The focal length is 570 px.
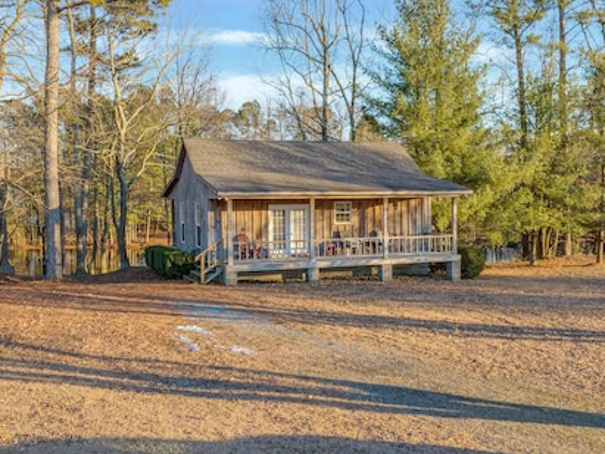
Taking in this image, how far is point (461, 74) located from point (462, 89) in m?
0.61

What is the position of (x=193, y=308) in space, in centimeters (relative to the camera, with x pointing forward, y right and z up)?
(1230, -235, -176)

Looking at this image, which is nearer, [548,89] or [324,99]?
[548,89]

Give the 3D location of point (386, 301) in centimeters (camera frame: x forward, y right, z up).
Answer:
(1371, 202, -179)

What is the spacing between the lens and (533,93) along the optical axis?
2391 cm

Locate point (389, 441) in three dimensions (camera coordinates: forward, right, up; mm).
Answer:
(5392, 821, -2026)

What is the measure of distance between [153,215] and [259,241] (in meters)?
26.8

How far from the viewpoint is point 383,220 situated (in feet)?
59.9

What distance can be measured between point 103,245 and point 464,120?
26.1 meters

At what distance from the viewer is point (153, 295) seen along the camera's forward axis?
1429 cm

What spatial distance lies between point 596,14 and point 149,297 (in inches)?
866

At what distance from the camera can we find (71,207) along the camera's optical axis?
3890cm

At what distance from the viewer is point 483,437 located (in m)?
5.56

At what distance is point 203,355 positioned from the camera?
8.32m

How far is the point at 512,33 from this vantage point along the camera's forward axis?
2557 centimetres

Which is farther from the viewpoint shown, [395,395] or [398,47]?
[398,47]

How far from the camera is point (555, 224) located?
23.3 metres

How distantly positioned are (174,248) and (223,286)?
19.0ft

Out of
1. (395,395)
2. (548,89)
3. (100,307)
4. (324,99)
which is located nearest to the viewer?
(395,395)

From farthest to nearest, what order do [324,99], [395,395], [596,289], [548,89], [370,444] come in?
[324,99] → [548,89] → [596,289] → [395,395] → [370,444]

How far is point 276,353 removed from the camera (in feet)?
28.2

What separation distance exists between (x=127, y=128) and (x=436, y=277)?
46.6 ft

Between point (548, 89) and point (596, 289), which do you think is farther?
point (548, 89)
